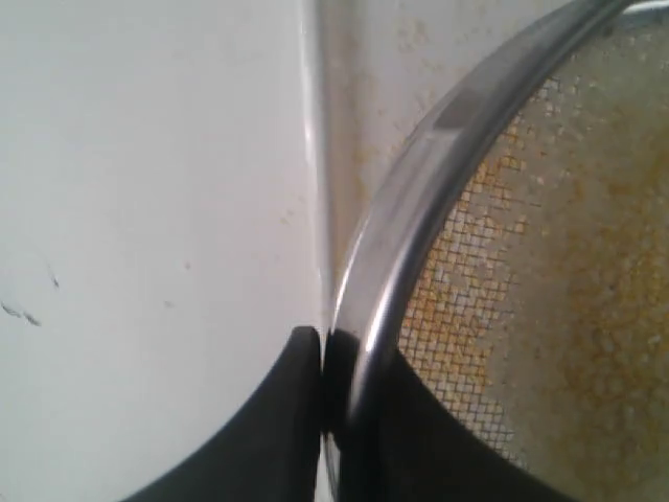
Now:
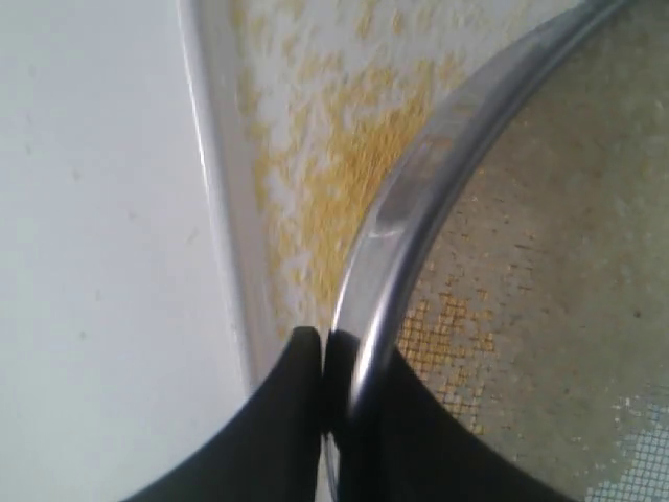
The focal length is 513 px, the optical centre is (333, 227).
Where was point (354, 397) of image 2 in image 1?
moved
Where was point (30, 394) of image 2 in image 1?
[101, 363]
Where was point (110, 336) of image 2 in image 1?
[187, 311]
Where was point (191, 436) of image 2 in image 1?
hidden
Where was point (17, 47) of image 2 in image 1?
out of view
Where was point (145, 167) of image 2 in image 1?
[242, 140]
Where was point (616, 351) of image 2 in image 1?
out of view
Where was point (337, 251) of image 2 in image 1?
hidden
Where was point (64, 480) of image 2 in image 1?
[124, 454]
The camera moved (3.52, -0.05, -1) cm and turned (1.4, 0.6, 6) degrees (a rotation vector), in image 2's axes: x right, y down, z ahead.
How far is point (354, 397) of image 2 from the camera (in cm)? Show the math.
In image 1: it moved, so can't triangulate
Estimated depth: about 8.3 cm
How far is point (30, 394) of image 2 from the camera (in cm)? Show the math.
In image 1: (101, 363)
Lens distortion: small
With the camera's turn undone = (101, 363) rotated by (-1.4, -0.6, -6) degrees = (109, 401)
Disparity in x = 109 - 30 = 79 px
Pixels from centre = 109 - 333 = -224 px
Depth = (focal length * move right - pixels from centre * move ahead) / disparity = (513 * 3.52 - (-224) * (-1)) / 79 = (1805.76 - 224) / 79 = 1581.76 / 79 = 20.0 cm
